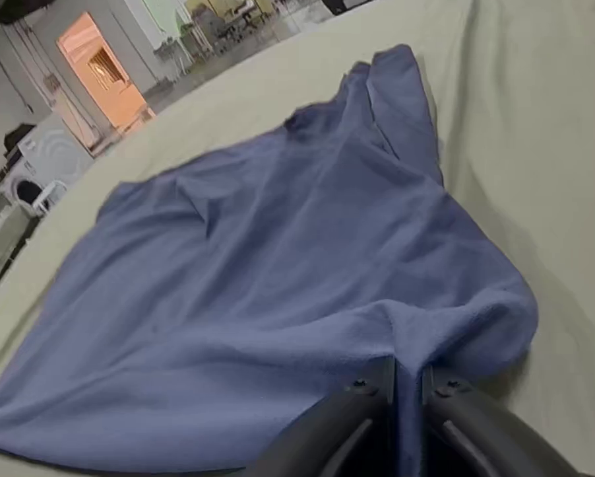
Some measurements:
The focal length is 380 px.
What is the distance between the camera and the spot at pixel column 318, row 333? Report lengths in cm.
14.4
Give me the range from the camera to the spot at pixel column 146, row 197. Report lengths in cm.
50.6
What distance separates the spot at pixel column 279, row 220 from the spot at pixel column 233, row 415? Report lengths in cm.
13.5
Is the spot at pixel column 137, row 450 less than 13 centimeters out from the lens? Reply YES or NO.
NO
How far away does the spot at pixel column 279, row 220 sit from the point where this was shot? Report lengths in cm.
25.3
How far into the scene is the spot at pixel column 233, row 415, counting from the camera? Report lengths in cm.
15.0
